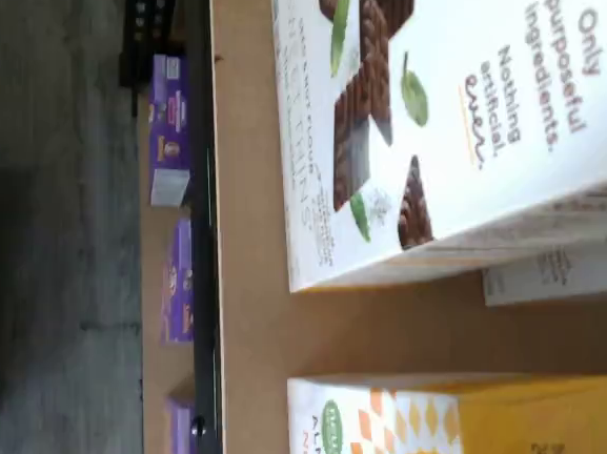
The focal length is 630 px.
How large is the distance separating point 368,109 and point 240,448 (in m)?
0.15

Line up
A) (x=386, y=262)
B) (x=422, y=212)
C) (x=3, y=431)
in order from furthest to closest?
(x=3, y=431)
(x=386, y=262)
(x=422, y=212)

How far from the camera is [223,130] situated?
275 millimetres

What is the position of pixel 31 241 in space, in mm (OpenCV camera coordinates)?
(-393, 21, 922)

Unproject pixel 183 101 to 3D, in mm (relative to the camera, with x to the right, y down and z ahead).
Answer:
(-139, -145, 738)

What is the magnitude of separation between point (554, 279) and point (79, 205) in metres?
0.82

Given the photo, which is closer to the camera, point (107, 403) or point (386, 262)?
point (386, 262)

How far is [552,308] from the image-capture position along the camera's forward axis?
0.30 meters

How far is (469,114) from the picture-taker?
0.13 m

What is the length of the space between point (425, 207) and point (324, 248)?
0.08 m

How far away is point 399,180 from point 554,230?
40 mm

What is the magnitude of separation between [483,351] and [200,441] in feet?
0.45

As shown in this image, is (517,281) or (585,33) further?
(517,281)

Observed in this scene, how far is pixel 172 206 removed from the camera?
903mm

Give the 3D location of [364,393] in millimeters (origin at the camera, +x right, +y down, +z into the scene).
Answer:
(17, 46, 176)

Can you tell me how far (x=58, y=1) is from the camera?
1009mm

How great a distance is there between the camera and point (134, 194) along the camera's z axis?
3.199 feet

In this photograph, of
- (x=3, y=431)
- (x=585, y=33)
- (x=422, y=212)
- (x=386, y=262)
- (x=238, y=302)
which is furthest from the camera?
(x=3, y=431)

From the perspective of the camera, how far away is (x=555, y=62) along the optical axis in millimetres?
105

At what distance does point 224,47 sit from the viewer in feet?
0.93

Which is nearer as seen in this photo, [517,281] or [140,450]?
[517,281]

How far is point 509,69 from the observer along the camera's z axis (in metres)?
0.12

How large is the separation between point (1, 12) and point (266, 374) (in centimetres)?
93.4
